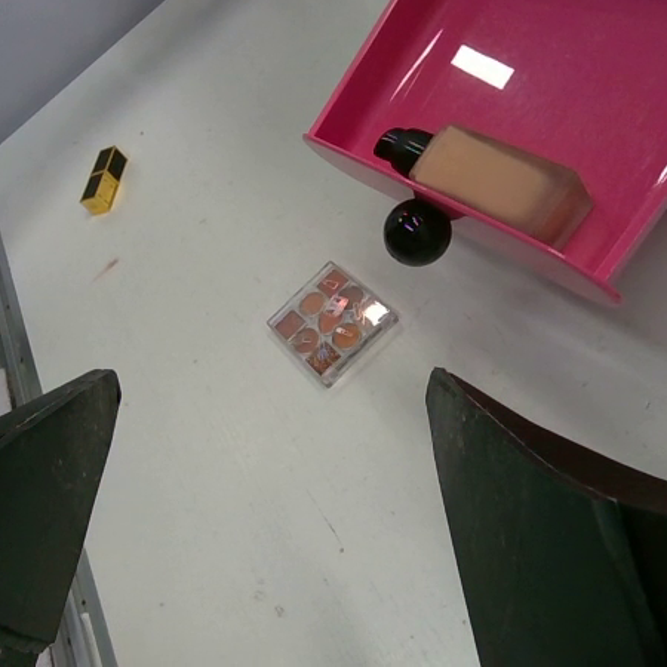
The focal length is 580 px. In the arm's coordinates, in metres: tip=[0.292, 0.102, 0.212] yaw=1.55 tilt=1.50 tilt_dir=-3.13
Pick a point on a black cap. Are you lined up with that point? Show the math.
Black cap: at (400, 147)
Where the gripper would land if it went straight down: (445, 553)
Offset right in the image ≈ 0.031 m (measured parallel to the ground, though from here the point appears left of the landing spot)
Offset up in the image ≈ 0.154 m
Image right, in the arm's axes = (cos(yaw), sin(yaw)) = (cos(1.55), sin(1.55)) = (0.021, 1.000)
Image up, in the arm's axes = (-sin(yaw), cos(yaw)) = (-1.000, 0.021)
Move = offset right × image right + offset up × image up = 0.031 × (0.021, 1.000) + 0.154 × (-1.000, 0.021) = (-0.153, 0.034) m
New position = tip + move = (0.292, 0.102) + (-0.153, 0.034) = (0.139, 0.136) m
Distance to move = √((-0.153)² + 0.034²) = 0.157 m
Lined up (within 0.02 m)? 0.157 ≥ 0.02, so no
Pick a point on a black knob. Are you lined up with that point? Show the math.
Black knob: at (417, 230)
Where the gripper would land if it went straight down: (445, 553)
Offset right in the image ≈ 0.031 m (measured parallel to the ground, though from here the point appears left of the landing spot)
Offset up in the image ≈ 0.107 m
Image right, in the arm's axes = (cos(yaw), sin(yaw)) = (cos(1.55), sin(1.55)) = (0.021, 1.000)
Image up, in the arm's axes = (-sin(yaw), cos(yaw)) = (-1.000, 0.021)
Move = offset right × image right + offset up × image up = 0.031 × (0.021, 1.000) + 0.107 × (-1.000, 0.021) = (-0.106, 0.033) m
New position = tip + move = (0.292, 0.102) + (-0.106, 0.033) = (0.186, 0.135) m
Distance to move = √((-0.106)² + 0.033²) = 0.111 m
Lined up (within 0.02 m)? 0.111 ≥ 0.02, so no
